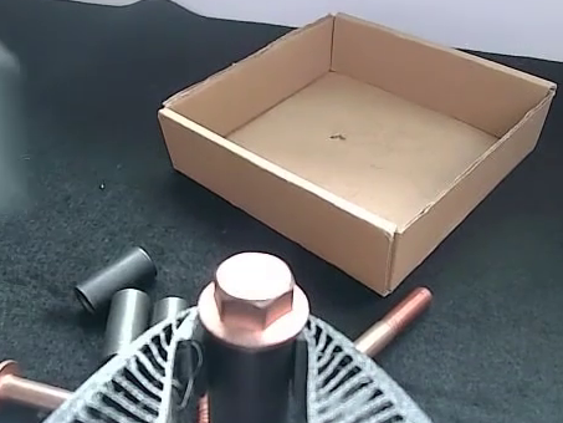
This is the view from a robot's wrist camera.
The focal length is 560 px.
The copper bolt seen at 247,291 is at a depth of 11 cm.
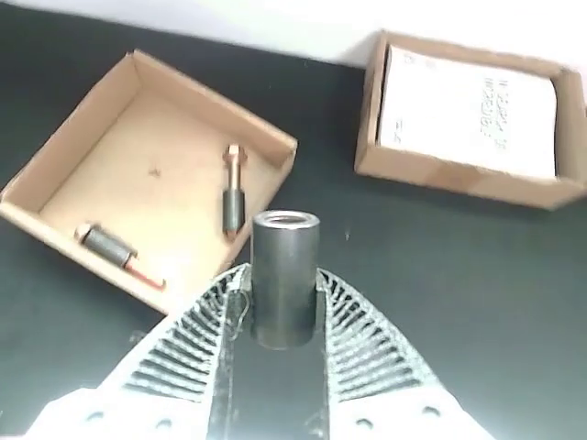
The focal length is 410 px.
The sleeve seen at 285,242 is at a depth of 11 cm.
